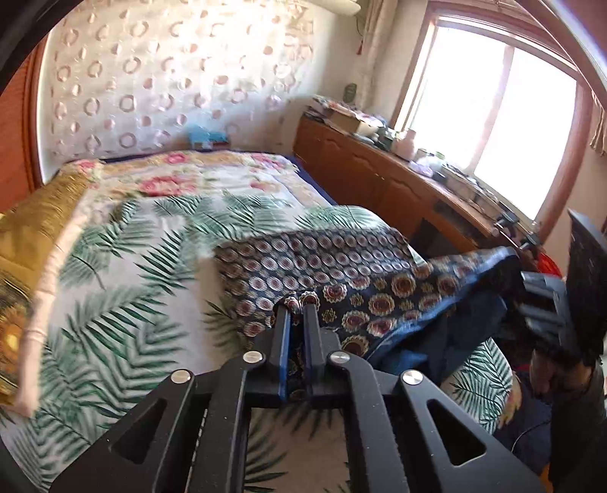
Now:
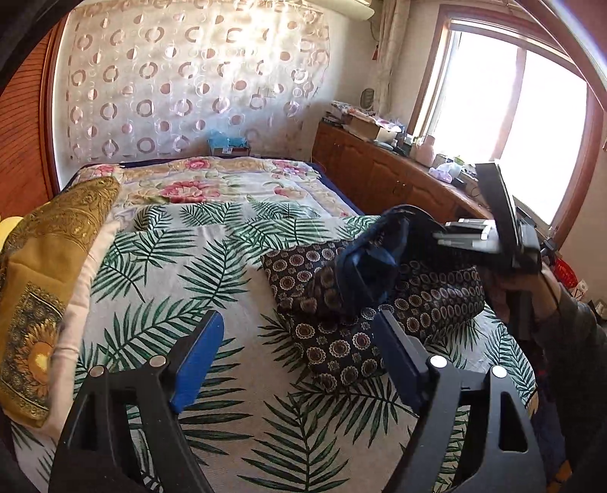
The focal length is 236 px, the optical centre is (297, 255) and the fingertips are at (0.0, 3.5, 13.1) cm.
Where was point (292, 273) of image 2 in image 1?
[241, 262]
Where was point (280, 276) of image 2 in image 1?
[228, 265]
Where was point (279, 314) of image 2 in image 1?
[223, 302]
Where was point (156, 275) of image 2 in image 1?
[116, 264]
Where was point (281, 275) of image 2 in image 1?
[229, 264]
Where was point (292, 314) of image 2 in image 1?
[236, 302]
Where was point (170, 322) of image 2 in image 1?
[124, 308]
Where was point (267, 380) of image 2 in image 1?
[206, 364]
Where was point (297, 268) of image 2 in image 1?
[246, 258]
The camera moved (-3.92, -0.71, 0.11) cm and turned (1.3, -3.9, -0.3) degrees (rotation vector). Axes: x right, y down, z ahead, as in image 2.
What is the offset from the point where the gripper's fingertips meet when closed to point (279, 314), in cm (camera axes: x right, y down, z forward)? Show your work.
In image 1: (223, 302)
Lens distortion: too large to triangulate
Estimated depth ≈ 22.4 cm
Right of the camera ≈ -1.8 cm
Down from the camera ≈ 5.8 cm
From the fingertips = (right, down, depth) − fingertips = (-1.8, 5.8, 22.4) − (0.0, 3.5, 13.1) = (-1.8, 2.3, 9.3) cm
Between the fingers? no
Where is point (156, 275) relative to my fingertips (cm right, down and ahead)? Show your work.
In image 1: (116, 264)
Lens distortion: too large to triangulate
Estimated depth ≈ 22.1 cm
Right of the camera ≈ -15.2 cm
Down from the camera ≈ 2.1 cm
From the fingertips = (right, down, depth) − fingertips = (-15.2, 2.1, 22.1) − (0.0, 3.5, 13.1) = (-15.2, -1.4, 9.0) cm
Between the fingers? no
